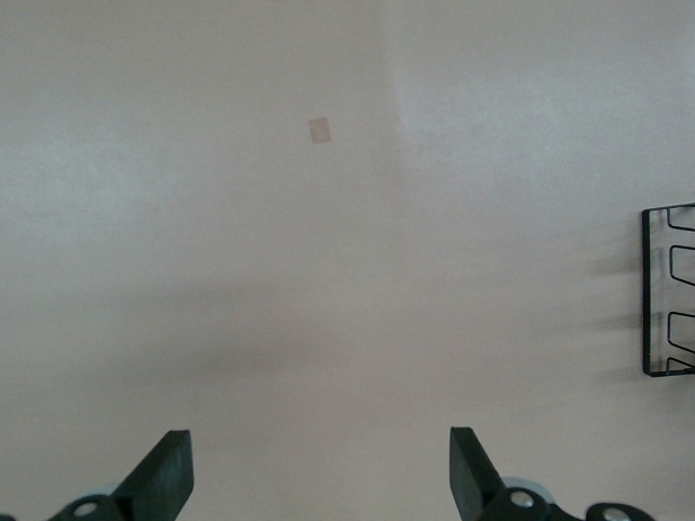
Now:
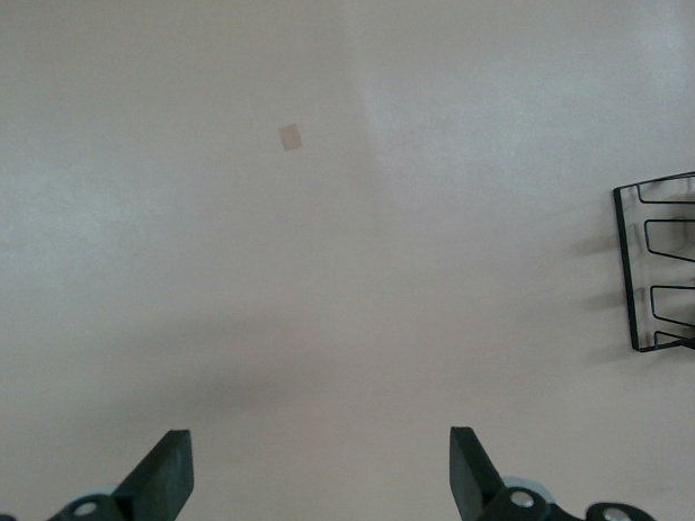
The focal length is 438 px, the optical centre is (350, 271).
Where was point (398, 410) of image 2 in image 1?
[402, 410]
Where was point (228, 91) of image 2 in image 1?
[261, 78]
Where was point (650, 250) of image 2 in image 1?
[673, 276]
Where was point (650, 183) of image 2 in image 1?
[681, 208]
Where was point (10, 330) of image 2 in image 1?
[29, 298]
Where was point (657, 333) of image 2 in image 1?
[670, 359]
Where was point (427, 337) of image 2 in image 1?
[438, 341]
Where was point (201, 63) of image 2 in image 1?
[236, 47]
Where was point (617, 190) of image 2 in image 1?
[646, 212]
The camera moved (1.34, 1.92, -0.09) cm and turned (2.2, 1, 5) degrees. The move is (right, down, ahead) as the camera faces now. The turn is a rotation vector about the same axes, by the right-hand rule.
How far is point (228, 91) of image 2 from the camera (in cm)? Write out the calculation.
Same point in image 1: (261, 78)
Lens distortion: small
With the camera's turn undone = (261, 78) rotated by (-2.2, -1, -5) degrees = (239, 106)
Shift in y = 106 - 91 = 15 px
Pixels from centre = 106 - 271 = -165 px
Depth = (focal length * move down - pixels from centre * move ahead) / shift = (438 * 1.92 - (-165) * (-0.09)) / 15 = (840.96 - 14.85) / 15 = 826.11 / 15 = 55.1 cm
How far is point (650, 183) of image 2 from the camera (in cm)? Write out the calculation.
Same point in image 1: (681, 208)
Lens distortion: small
With the camera's turn undone = (681, 208) rotated by (-2.2, -1, -5) degrees = (661, 198)
Shift in y = 198 - 183 = 15 px
Pixels from centre = 198 - 271 = -73 px
Depth = (focal length * move down - pixels from centre * move ahead) / shift = (438 * 1.92 - (-73) * (-0.09)) / 15 = (840.96 - 6.57) / 15 = 834.39 / 15 = 55.6 cm
